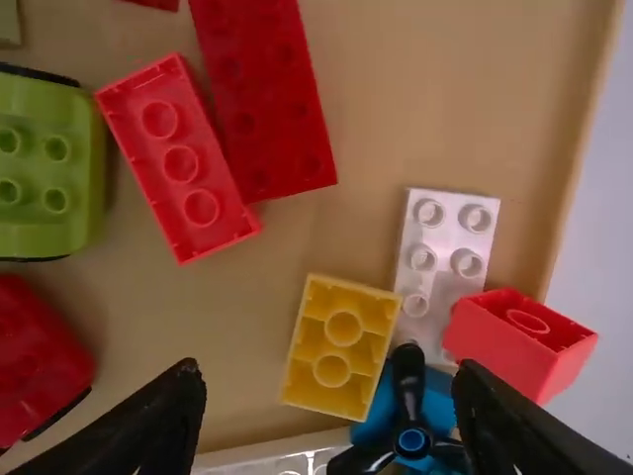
Q: Determine the lateral and vertical displacement of the end effector required to align it with the green block at column 51, row 123 in the gripper's frame. Answer in inches.
A: Move 3.5in left and 2.1in up to align with the green block at column 51, row 123.
Q: Determine the lateral and vertical displacement of the end effector required to align it with the red block at column 275, row 142 in the gripper's frame. Answer in inches.
A: Move 0.6in left and 1.9in up to align with the red block at column 275, row 142.
Q: Tell me the sideways distance I'd have to cover to line up with the yellow brick at column 346, row 321. Answer in inches.
A: 0.3in right, more or less.
